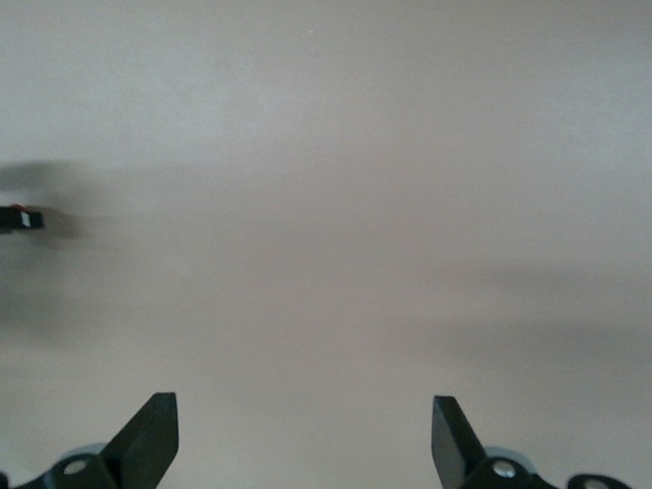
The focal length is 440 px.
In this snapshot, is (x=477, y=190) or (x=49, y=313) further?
(x=49, y=313)

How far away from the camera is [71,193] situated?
0.58 m

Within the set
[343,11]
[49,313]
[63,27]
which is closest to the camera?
[343,11]

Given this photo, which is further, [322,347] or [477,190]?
[322,347]

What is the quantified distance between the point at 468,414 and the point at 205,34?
59.5 cm

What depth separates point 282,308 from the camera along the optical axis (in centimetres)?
58.4

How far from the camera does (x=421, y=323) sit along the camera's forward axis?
0.56 meters

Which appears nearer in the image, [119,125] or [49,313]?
[119,125]

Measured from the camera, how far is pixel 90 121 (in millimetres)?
564

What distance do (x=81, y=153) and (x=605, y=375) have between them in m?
0.74

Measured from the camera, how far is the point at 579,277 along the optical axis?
0.53 m

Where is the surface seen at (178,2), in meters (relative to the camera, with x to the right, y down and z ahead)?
(-0.176, -0.290, 0.523)

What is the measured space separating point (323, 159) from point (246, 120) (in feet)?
0.35

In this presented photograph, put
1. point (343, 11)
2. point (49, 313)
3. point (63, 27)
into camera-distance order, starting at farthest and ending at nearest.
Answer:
1. point (49, 313)
2. point (63, 27)
3. point (343, 11)

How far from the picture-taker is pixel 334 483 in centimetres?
62.5

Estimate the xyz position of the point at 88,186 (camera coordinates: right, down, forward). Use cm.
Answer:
(-31.5, -7.7, 58.1)

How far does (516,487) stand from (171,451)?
10.7 centimetres

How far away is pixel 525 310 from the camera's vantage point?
1.794ft

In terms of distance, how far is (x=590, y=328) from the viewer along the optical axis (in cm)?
54.1

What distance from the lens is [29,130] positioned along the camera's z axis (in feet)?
1.89

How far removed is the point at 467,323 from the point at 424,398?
0.396 feet

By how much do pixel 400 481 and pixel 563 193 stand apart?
45.2 centimetres

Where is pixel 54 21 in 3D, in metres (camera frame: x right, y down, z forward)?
(-0.336, -0.276, 0.544)
